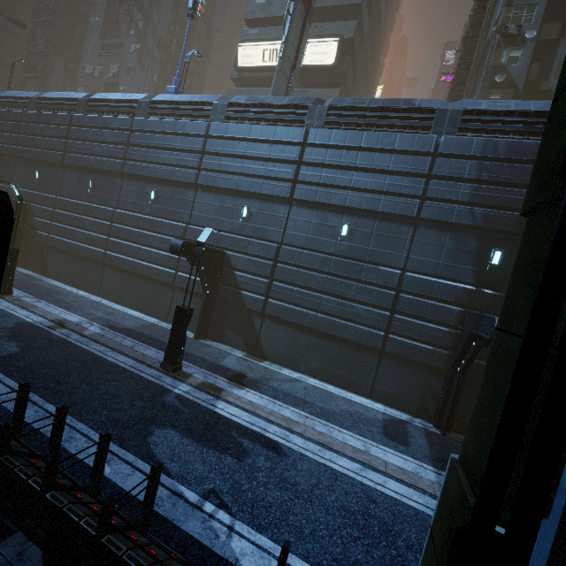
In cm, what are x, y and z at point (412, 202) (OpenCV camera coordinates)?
(564, -352, 1231)

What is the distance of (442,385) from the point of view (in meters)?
11.9

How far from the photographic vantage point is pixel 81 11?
4206cm

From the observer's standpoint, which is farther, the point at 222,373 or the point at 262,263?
the point at 262,263

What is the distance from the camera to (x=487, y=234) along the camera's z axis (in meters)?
11.5

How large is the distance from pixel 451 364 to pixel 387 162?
9.05 metres

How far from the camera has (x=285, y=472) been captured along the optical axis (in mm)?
6910

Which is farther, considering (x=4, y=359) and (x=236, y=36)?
(x=236, y=36)

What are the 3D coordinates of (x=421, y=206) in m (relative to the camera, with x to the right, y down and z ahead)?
(6.15, -3.40, 12.58)

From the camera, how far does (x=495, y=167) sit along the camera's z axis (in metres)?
11.3

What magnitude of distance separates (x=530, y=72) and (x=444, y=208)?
790 inches

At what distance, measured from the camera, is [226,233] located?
15.5 meters

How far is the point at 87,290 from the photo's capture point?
1938 centimetres

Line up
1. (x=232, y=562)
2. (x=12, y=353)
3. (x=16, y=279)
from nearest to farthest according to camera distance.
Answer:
(x=232, y=562) → (x=12, y=353) → (x=16, y=279)

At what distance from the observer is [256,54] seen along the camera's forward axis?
27.9 m

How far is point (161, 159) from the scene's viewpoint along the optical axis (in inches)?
680

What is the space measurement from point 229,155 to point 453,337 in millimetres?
14221

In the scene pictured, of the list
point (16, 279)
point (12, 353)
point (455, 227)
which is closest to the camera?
point (12, 353)

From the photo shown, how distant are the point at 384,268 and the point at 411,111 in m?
7.30

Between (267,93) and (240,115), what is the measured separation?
1513 centimetres

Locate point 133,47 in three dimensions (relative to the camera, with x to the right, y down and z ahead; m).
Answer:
(-20.23, -31.80, 38.19)

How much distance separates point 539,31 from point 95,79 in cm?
5093

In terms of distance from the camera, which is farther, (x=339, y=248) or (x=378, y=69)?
(x=378, y=69)
